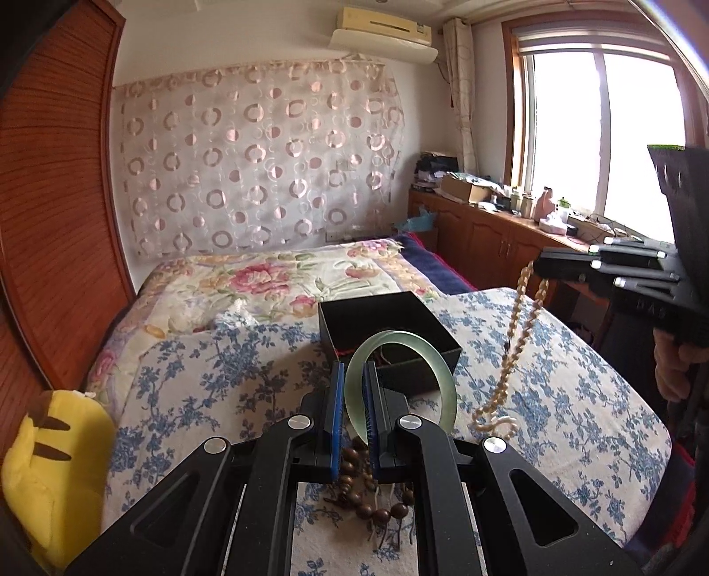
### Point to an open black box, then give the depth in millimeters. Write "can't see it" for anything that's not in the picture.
<341, 315>, 348 millimeters

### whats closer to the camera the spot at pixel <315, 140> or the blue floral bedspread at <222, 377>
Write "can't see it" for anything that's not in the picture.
blue floral bedspread at <222, 377>

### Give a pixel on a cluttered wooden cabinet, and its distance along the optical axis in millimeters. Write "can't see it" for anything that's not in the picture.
<496, 231>, 1471 millimeters

